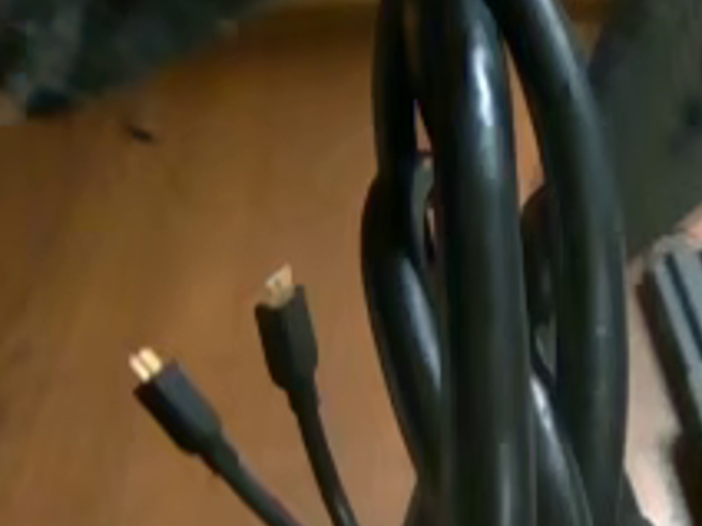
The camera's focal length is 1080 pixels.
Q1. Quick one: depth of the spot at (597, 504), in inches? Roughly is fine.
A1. 3in

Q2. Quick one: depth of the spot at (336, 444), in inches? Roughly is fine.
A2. 20in

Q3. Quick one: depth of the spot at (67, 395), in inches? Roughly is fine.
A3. 22in

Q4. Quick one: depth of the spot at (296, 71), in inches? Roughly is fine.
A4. 31in

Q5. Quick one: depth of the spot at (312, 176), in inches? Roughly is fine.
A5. 27in

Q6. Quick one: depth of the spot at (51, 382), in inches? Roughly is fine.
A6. 22in

